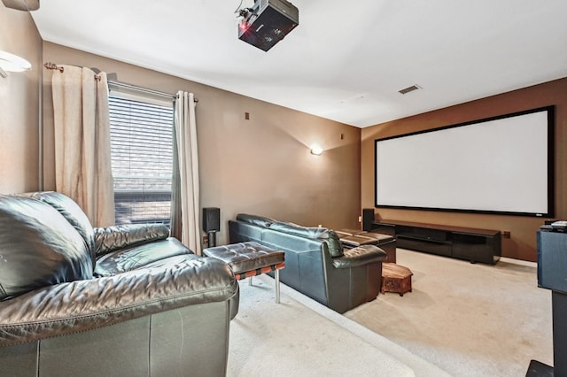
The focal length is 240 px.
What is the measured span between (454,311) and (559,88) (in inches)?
137

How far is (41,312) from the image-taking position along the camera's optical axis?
2.48ft

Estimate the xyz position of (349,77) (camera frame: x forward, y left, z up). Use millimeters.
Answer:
(3197, -868, 1462)

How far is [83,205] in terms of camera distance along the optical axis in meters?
2.42

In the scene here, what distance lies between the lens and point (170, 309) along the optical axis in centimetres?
93

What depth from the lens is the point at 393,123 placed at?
16.9ft

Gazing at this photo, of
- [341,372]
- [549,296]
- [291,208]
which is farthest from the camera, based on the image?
[291,208]

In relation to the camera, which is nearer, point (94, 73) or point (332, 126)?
point (94, 73)

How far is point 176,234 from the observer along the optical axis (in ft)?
10.00

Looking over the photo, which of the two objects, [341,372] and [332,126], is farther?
[332,126]

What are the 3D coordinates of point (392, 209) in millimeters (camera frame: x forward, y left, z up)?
(5188, -2315, -444)

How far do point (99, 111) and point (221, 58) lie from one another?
140 cm

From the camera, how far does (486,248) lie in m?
3.52

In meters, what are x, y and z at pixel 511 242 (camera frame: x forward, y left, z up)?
(3.70, -3.47, -0.82)

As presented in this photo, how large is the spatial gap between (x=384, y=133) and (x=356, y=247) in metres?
3.61

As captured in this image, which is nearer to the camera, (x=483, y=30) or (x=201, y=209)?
(x=483, y=30)

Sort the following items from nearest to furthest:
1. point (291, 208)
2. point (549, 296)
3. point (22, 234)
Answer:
1. point (22, 234)
2. point (549, 296)
3. point (291, 208)

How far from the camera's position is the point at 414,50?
2592mm

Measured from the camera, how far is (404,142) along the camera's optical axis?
16.1ft

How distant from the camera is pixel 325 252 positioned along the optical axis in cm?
207

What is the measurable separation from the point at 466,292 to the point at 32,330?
343 cm

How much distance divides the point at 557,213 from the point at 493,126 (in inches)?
58.0

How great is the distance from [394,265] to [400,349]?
1361 mm
